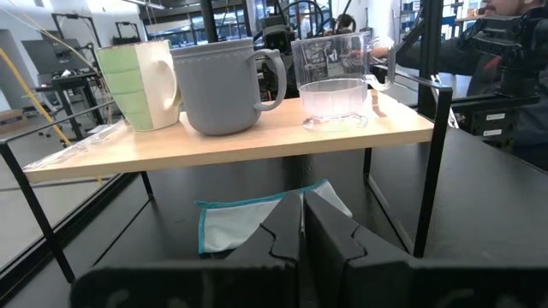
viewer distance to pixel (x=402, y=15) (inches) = 152.6
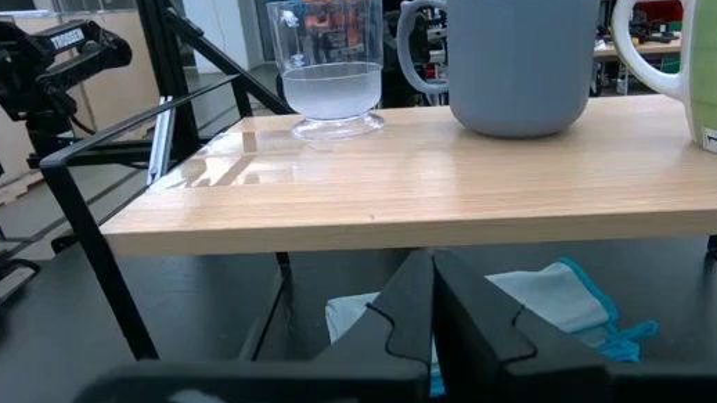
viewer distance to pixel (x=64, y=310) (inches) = 15.7
